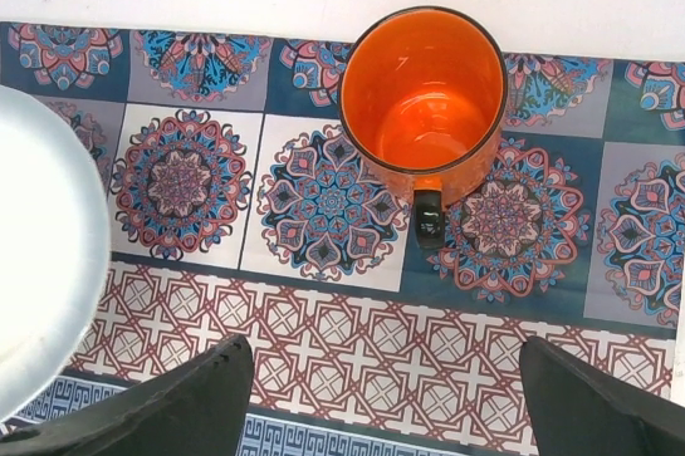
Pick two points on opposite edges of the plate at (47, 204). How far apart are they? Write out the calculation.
Physical size ≈ 15.0 cm
Edge pixels: (48, 108), (48, 383)
Apparent size = 383 - 108 = 275 px
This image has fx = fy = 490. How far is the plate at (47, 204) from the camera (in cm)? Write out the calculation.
Distance from the camera = focal length * physical size / apparent size = 490 * 15.0 / 275 = 26.7 cm
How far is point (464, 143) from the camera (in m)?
0.323
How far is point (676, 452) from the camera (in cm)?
6.9
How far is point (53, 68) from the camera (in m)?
0.383
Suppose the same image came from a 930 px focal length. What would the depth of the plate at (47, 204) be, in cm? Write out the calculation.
Distance from the camera = focal length * physical size / apparent size = 930 * 15.0 / 275 = 50.7 cm
